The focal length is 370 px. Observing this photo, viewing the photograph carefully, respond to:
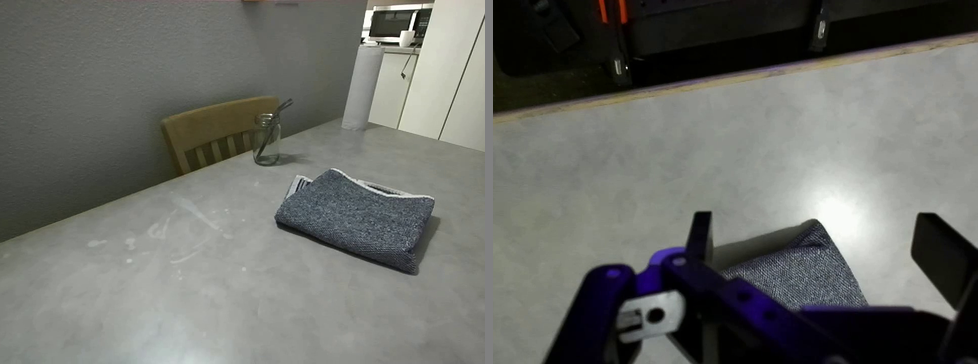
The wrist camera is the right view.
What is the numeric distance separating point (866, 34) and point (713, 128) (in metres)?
0.227

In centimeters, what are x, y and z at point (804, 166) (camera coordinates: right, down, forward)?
(9.1, -2.0, 49.2)

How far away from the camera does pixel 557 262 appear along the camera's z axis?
53.6 cm

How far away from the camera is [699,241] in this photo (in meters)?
0.130

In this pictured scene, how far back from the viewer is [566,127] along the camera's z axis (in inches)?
18.66

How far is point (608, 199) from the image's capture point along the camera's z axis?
0.505m

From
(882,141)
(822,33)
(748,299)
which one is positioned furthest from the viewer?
(882,141)

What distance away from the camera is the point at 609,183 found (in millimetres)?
497

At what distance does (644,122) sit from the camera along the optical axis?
1.547 ft

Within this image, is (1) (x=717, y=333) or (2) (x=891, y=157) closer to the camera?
(1) (x=717, y=333)

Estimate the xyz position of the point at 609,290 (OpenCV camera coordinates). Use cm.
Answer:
(-3.4, 2.9, 10.1)

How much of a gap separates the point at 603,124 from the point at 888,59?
36.3cm

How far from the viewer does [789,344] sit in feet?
0.240

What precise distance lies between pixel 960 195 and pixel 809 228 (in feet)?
0.703

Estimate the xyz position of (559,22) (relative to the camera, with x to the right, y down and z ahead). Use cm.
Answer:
(-20.8, -18.9, 44.5)

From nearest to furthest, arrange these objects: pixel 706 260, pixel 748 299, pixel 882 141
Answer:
pixel 748 299, pixel 706 260, pixel 882 141

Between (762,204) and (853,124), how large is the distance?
15.9 cm

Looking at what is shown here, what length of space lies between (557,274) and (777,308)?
0.536 m

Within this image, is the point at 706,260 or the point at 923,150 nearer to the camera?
the point at 706,260

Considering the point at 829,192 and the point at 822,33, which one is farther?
the point at 829,192

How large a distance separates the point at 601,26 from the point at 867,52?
323 mm

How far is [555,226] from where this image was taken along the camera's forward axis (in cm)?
51.8

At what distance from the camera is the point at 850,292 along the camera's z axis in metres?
0.519
